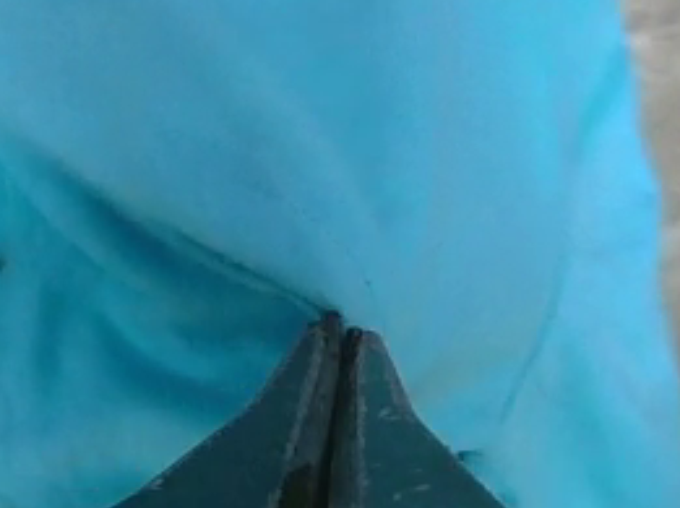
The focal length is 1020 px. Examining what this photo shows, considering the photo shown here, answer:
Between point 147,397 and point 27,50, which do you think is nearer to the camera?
point 27,50

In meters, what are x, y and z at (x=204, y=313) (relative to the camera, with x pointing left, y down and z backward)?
(0.030, 0.013, -0.232)

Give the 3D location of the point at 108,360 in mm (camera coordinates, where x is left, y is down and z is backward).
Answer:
(50, 23, -226)

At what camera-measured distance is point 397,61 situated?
0.774 feet

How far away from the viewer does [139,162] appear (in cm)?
21.4

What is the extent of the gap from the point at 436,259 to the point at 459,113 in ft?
0.117

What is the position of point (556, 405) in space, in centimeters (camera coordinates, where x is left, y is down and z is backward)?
(-5.9, 4.1, -27.9)

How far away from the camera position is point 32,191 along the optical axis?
0.214 m

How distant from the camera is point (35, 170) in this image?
212 mm

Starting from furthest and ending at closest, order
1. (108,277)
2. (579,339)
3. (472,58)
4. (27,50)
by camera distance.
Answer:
(579,339) > (472,58) > (108,277) > (27,50)

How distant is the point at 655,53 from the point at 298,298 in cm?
13.6

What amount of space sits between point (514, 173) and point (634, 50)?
0.215ft

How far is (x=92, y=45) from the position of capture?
207 mm

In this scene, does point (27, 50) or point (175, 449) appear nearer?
point (27, 50)

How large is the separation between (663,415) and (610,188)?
67mm

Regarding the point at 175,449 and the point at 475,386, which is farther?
the point at 475,386

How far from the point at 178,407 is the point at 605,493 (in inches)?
4.99

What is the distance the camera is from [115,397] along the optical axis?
22.7 centimetres

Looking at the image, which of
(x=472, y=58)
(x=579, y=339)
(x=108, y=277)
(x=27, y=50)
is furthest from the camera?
(x=579, y=339)

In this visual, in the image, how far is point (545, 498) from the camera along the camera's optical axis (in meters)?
0.281

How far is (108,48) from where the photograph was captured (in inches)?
8.21

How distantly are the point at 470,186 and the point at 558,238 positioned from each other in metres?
0.033

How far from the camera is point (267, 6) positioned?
22.1cm
